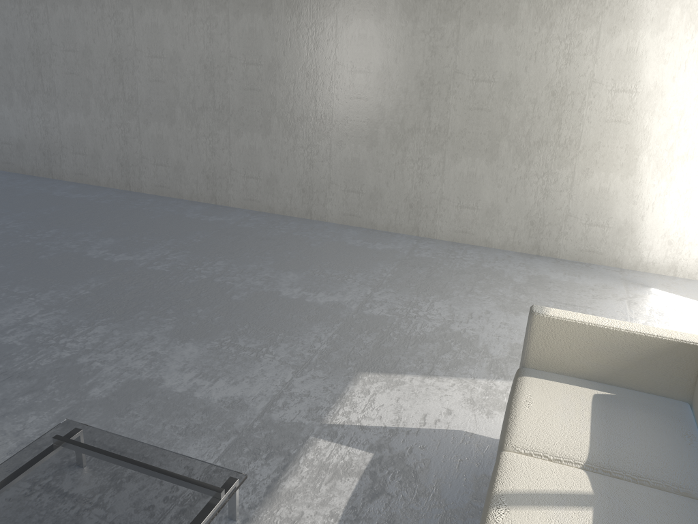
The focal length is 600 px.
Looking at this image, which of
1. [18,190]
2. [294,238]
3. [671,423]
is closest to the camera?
[671,423]

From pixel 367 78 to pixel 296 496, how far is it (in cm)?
367

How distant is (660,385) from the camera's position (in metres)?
2.19

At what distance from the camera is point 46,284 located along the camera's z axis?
3761mm

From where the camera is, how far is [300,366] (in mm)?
2982

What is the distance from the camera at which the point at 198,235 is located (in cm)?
486

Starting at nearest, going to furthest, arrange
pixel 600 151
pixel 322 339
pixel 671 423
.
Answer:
1. pixel 671 423
2. pixel 322 339
3. pixel 600 151

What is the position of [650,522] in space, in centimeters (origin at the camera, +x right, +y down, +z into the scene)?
(78, 67, 156)

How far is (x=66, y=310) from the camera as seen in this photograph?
3429mm

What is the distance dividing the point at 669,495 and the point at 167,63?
525cm

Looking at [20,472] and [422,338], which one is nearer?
[20,472]

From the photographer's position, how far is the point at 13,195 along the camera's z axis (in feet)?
18.7

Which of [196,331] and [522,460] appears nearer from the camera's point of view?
[522,460]

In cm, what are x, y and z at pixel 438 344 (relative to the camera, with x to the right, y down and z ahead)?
(49, 45, 329)

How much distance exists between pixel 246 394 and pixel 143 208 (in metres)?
3.34

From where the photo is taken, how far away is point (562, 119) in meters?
4.52

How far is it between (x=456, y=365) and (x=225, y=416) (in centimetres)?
120

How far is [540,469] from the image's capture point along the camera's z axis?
5.73 feet

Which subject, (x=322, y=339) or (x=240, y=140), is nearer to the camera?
(x=322, y=339)

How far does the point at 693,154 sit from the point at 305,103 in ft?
9.91

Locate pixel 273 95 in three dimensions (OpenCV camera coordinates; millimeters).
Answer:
(-658, -1449, 5277)

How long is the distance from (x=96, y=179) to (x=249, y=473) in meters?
4.88

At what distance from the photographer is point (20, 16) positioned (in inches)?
235
